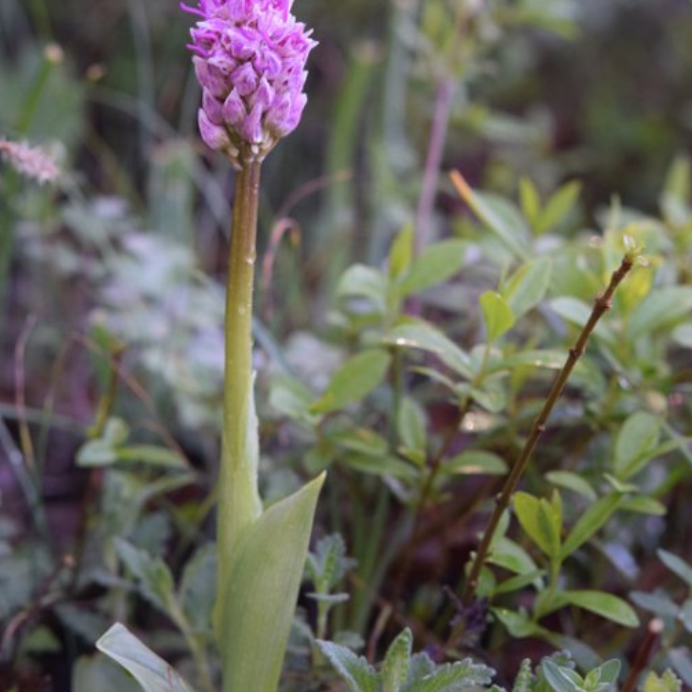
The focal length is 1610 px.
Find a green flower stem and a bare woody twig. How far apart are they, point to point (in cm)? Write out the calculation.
Green flower stem: pixel (237, 387), depth ≈ 39.7 cm
Bare woody twig: pixel (542, 418), depth ≈ 38.5 cm
Gap across the image ≈ 7.4 cm
Depth gap = 39.7 − 38.5 = 1.2 cm
Total distance = √(gap across the image² + depth gap²) = √(7.4² + 1.2²) = 7.5 cm
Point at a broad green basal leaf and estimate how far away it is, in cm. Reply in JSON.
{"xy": [262, 626], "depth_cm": 40.0}
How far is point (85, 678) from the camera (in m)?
0.461
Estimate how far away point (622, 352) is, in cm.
46.1
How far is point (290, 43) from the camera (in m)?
0.372
